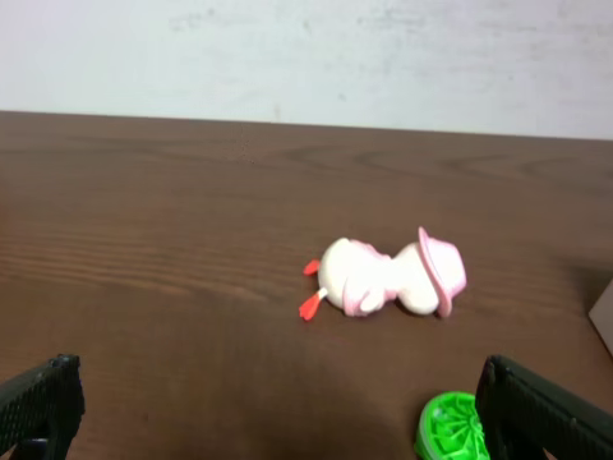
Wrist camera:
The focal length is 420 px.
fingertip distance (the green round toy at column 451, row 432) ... 7 inches
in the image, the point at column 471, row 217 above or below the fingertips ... above
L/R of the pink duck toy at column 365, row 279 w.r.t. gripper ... right
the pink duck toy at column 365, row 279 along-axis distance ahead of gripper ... 7 inches
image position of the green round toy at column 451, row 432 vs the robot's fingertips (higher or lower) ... lower
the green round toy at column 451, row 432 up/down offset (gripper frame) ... down by 5 inches
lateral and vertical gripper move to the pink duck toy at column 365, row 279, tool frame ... right by 3 inches; down by 4 inches
